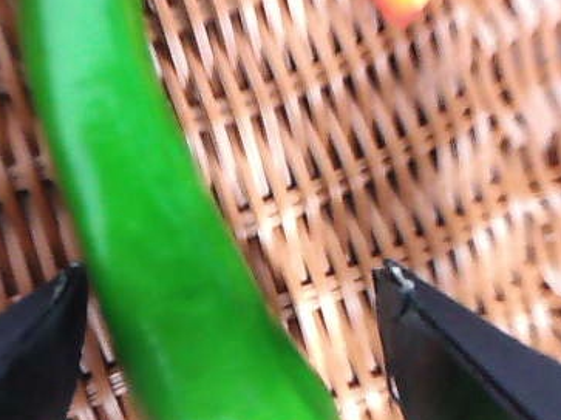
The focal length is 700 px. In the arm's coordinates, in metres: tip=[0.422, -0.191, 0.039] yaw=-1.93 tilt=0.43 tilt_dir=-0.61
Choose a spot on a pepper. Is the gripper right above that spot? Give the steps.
Pepper: at (238, 413)
Going straight down, the gripper lands at: (233, 286)
Offset right in the picture ≈ -0.001 m
Offset up in the picture ≈ -0.017 m
Picture right, in the arm's axes = (cos(yaw), sin(yaw)) = (cos(-1.93), sin(-1.93)) = (-0.352, -0.936)
Picture up, in the arm's axes = (-sin(yaw), cos(yaw)) = (0.936, -0.352)
Move = offset right * picture right + offset up * picture up = -0.001 * (-0.352, -0.936) + (-0.017) * (0.936, -0.352) = (-0.016, 0.007) m
Target = tip + move = (0.422, -0.191) + (-0.016, 0.007) = (0.406, -0.184) m
Distance to move = sqrt((-0.016)^2 + 0.007^2) = 0.017 m
Lined up (within 0.02 m)? 0.017 < 0.02, so yes
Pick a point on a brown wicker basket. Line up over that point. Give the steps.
Brown wicker basket: at (516, 144)
Going straight down, the gripper lands at: (233, 286)
Offset right in the picture ≈ 0.064 m
Offset up in the picture ≈ 0.027 m
Picture right, in the arm's axes = (cos(yaw), sin(yaw)) = (cos(-1.93), sin(-1.93)) = (-0.352, -0.936)
Picture up, in the arm's axes = (-sin(yaw), cos(yaw)) = (0.936, -0.352)
Move = offset right * picture right + offset up * picture up = 0.064 * (-0.352, -0.936) + 0.027 * (0.936, -0.352) = (0.003, -0.069) m
Target = tip + move = (0.422, -0.191) + (0.003, -0.069) = (0.425, -0.260) m
Distance to move = sqrt(0.003^2 + (-0.069)^2) = 0.069 m
Lined up already (within 0.02 m)? 0.069 >= 0.02, so no
